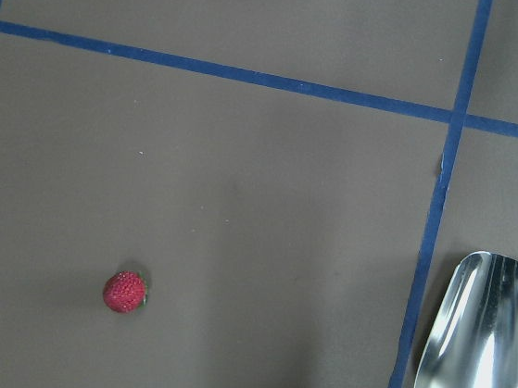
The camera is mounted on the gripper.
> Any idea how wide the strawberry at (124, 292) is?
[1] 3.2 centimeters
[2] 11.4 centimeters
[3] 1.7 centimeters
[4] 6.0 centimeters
1
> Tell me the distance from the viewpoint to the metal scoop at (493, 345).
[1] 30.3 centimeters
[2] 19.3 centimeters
1
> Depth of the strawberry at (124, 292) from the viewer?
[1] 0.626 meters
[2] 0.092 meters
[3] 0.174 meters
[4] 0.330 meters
4
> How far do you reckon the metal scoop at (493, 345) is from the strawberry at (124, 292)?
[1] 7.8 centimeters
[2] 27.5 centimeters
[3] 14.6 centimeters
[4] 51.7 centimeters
2
